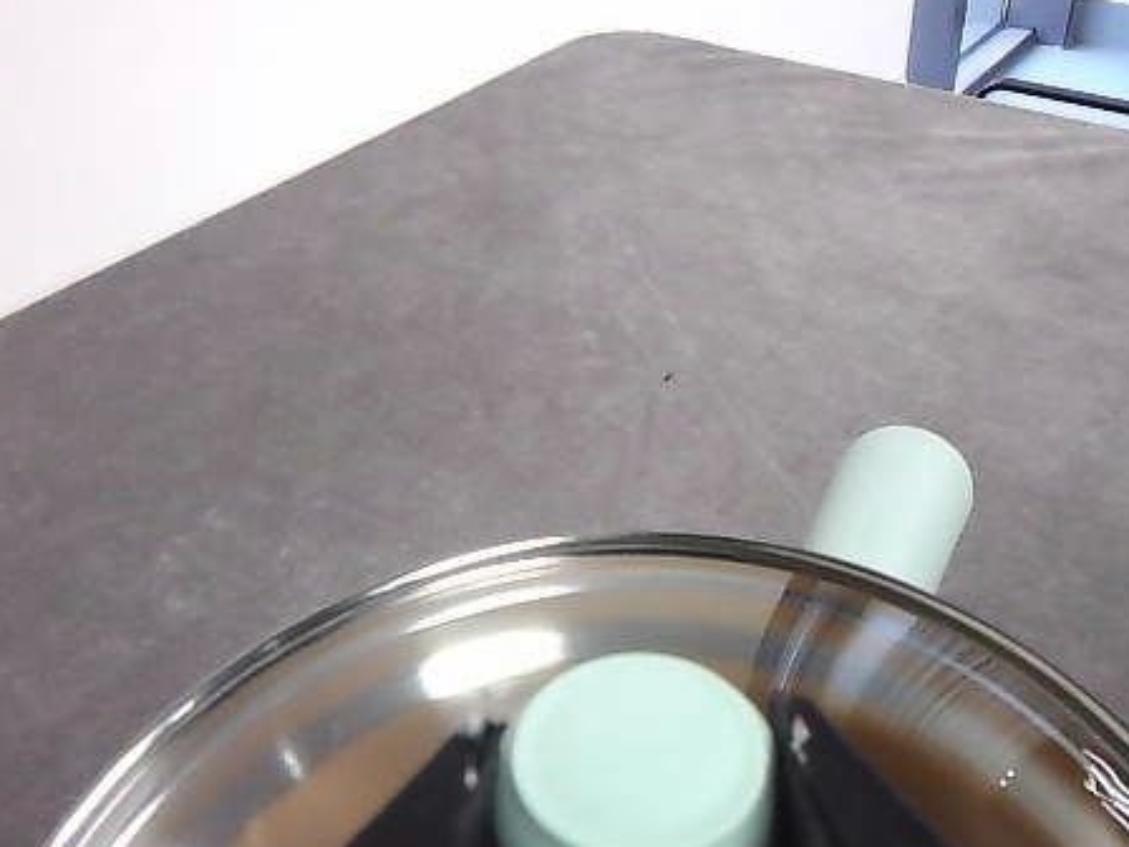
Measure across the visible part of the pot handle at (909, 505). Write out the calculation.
Physical size ≈ 3.1 cm
Edges: (833, 475), (964, 528)
Apparent size = √((964 − 833)² + (528 − 475)²) = 141 px
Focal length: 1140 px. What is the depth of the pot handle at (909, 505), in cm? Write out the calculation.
Depth = focal length × physical size ÷ apparent size = 1140 × 3.1 ÷ 141 = 25.1 cm
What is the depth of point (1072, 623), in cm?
38.2
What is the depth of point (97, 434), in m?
0.461
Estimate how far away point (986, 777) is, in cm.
17.4
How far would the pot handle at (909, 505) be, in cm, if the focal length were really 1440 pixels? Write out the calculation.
Depth = focal length × physical size ÷ apparent size = 1440 × 3.1 ÷ 141 = 31.7 cm
